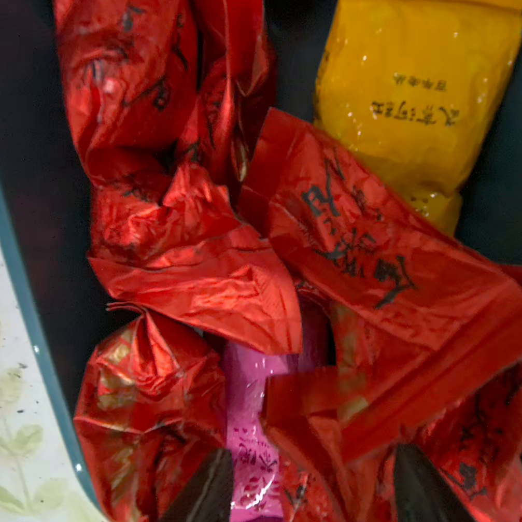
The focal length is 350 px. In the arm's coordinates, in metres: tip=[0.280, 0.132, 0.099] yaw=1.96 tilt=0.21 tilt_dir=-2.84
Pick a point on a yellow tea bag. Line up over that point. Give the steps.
Yellow tea bag: at (424, 39)
Going straight down, the gripper lands at: (312, 466)
Error right in the picture ≈ 0.032 m
Error up in the picture ≈ 0.108 m
Picture right, in the arm's axes = (cos(yaw), sin(yaw)) = (cos(1.96), sin(1.96)) = (-0.379, 0.925)
Picture up, in the arm's axes = (-sin(yaw), cos(yaw)) = (-0.925, -0.379)
Move = error right * picture right + error up * picture up = 0.032 * (-0.379, 0.925) + 0.108 * (-0.925, -0.379) = (-0.112, -0.011) m
New position = tip + move = (0.280, 0.132) + (-0.112, -0.011) = (0.168, 0.121) m
Distance to move = sqrt((-0.112)^2 + (-0.011)^2) = 0.113 m
Lined up already (within 0.02 m)? 0.113 >= 0.02, so no
